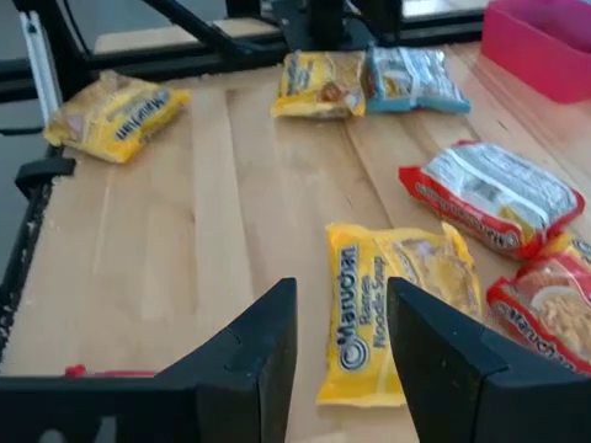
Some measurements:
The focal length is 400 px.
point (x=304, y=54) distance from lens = 0.52 m
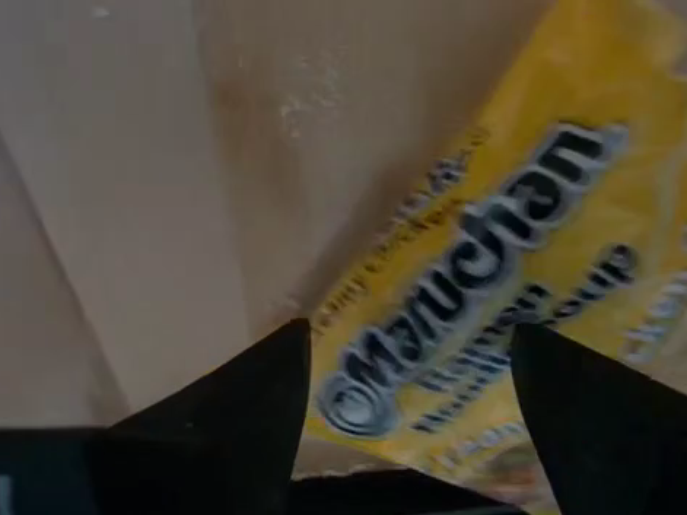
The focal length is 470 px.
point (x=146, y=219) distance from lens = 0.12 m
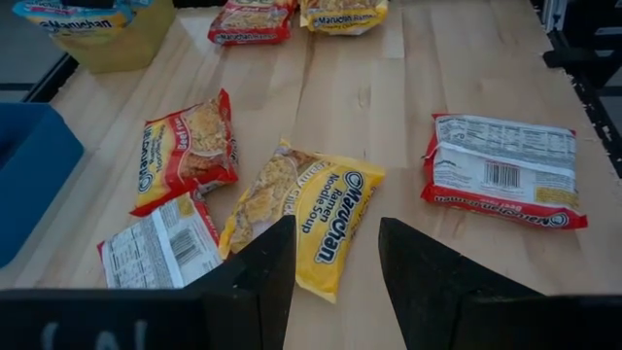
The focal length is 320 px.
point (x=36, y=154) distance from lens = 0.34 m
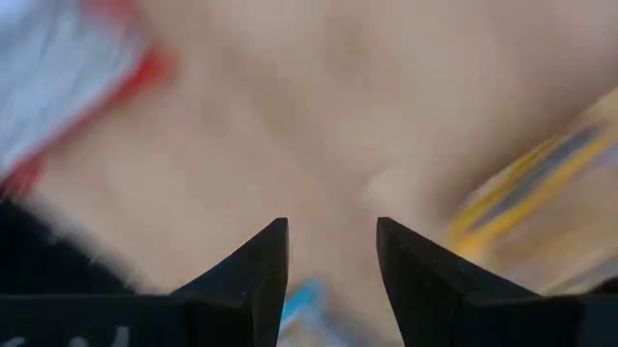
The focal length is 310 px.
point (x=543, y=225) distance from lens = 0.16 m
